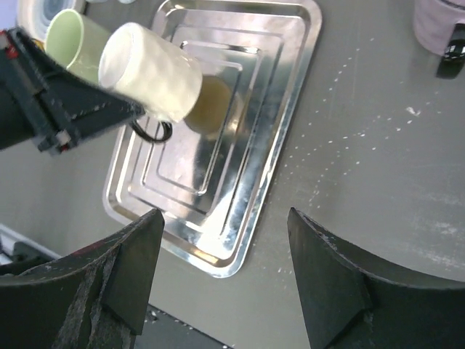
[request] If I poke the mug at (149,69) on its left side, will it slide toward the centre of the photo?
[reply] yes
[request] For a narrow frame that holds only half the photo, right or left, which half should go in so the mug at (149,69) is excluded?
[reply] right
